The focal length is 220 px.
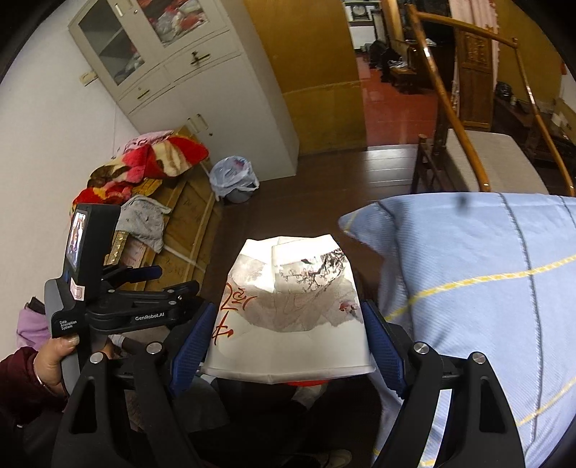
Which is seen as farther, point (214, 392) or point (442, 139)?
point (442, 139)

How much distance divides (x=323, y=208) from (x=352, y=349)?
115.8 centimetres

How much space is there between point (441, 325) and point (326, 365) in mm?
116

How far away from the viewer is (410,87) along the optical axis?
82.10 inches

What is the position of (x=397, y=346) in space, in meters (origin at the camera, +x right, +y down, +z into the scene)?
(0.042, 0.039, 0.072)

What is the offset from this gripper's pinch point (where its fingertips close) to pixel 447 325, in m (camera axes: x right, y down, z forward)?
(0.123, 0.026, 0.004)

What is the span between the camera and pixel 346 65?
39.30 inches

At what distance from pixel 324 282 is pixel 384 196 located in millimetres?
1194

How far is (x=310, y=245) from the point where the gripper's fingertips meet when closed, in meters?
0.039

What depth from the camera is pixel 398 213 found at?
0.689 feet

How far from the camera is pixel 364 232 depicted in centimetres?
27.1

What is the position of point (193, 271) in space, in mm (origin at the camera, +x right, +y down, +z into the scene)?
(-501, 139, 1076)

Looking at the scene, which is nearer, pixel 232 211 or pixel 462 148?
pixel 462 148

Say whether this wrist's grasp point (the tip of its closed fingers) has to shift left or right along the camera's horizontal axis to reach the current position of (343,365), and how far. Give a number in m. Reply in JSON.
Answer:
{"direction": "right", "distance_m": 0.022}

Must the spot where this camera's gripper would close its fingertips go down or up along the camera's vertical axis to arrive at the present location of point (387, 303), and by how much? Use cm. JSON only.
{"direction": "down", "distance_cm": 2.3}

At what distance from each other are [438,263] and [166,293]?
24.7 centimetres

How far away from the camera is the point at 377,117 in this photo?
1.813 metres

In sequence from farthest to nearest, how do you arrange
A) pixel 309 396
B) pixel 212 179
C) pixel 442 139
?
pixel 212 179 > pixel 309 396 > pixel 442 139

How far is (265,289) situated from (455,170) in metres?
0.730

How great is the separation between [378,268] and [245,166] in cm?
90.2

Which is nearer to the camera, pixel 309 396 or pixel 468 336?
pixel 468 336

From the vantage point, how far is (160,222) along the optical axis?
82.9 centimetres

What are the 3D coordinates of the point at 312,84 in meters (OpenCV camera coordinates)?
(0.148, -1.030, 1.140)

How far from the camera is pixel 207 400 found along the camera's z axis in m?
0.377

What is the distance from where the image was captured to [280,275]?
0.121m

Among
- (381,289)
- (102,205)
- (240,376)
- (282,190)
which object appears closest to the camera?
(240,376)

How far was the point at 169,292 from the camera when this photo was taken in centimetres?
18.6
